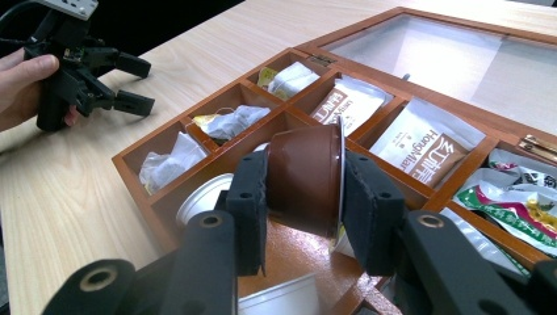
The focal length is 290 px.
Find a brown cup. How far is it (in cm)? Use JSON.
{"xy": [304, 148], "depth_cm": 10.1}
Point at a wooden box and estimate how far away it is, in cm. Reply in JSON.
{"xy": [298, 256], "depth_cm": 20.0}
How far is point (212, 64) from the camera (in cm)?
40.1
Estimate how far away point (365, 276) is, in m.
0.135
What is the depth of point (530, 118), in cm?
23.0
